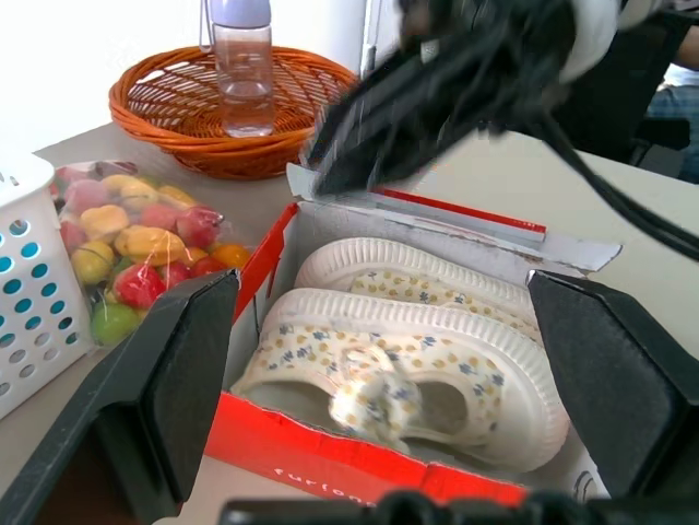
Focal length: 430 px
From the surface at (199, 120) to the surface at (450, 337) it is 43 centimetres.
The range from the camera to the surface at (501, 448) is 21 centimetres.
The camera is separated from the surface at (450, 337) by 21 centimetres.
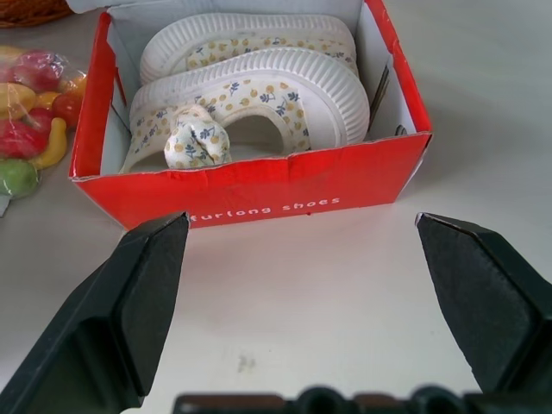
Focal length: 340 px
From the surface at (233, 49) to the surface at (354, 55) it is 9 centimetres.
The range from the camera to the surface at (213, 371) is 21 centimetres.
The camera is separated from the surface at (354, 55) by 26 centimetres.
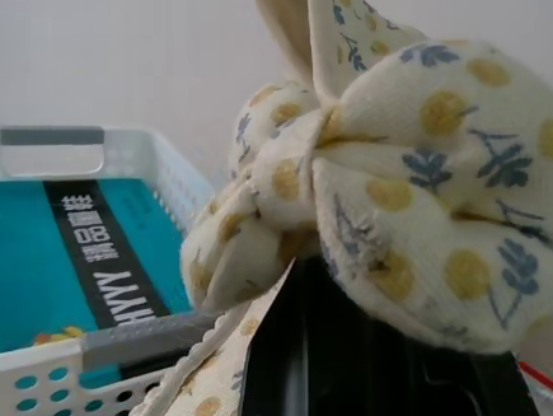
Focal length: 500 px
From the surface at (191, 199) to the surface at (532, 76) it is 36 centimetres.
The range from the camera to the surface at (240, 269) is 7 centimetres.
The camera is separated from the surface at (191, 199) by 41 centimetres.
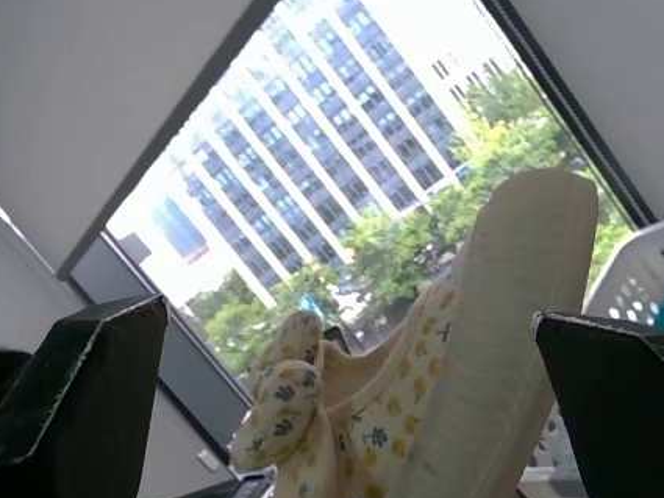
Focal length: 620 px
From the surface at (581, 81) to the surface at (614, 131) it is 8 centimetres.
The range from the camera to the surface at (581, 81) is 83 centimetres.
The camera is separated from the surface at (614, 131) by 84 centimetres.
